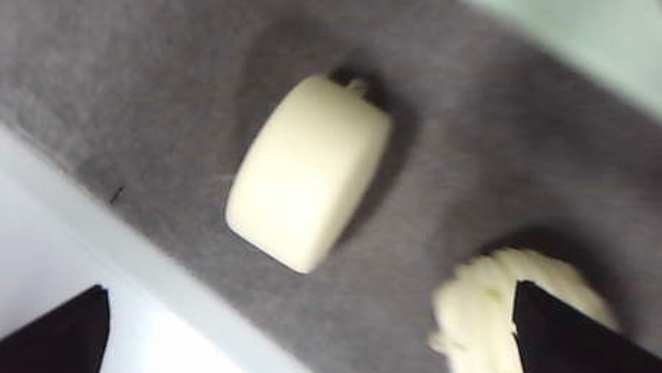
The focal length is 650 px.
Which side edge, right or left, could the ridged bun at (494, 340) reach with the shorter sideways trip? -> right
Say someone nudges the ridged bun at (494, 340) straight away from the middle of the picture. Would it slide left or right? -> right
